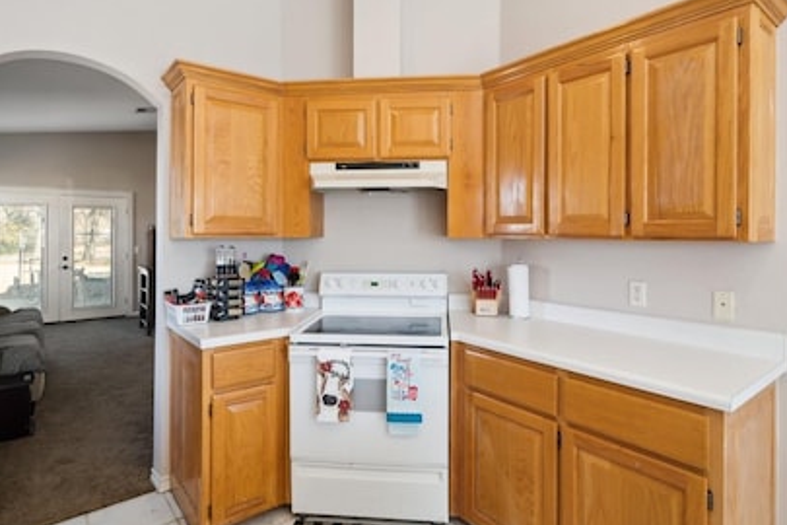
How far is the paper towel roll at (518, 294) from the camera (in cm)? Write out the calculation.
Edge pixels: (517, 263), (519, 319)
Real size ≈ 29.8 cm
Apparent size = √((519 − 517)² + (319 − 263)²) = 56 px
Focal length ≈ 480 px
Depth = focal length × real size / apparent size = 480 × 29.8 / 56 = 255.4 cm
